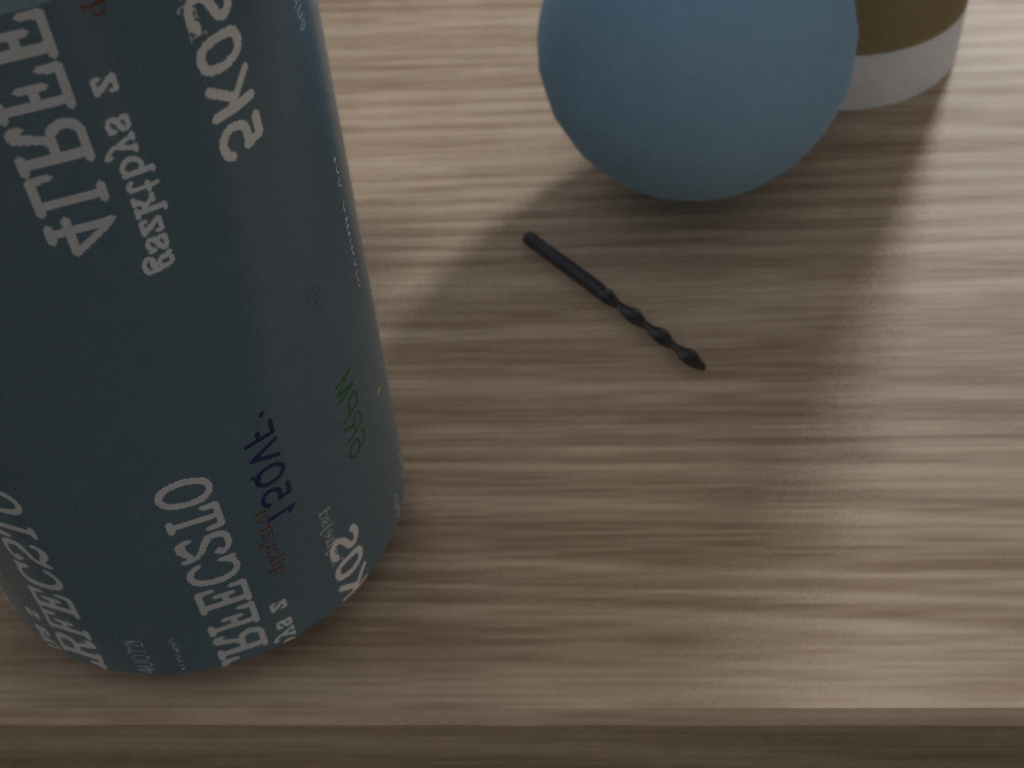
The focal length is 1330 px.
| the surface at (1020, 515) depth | 233 millimetres |
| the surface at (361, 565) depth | 221 millimetres |
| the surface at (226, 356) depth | 172 millimetres |
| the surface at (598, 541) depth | 234 millimetres |
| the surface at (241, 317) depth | 170 millimetres |
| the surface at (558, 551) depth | 233 millimetres |
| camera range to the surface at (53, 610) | 205 millimetres |
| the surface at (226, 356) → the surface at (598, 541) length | 87 millimetres |
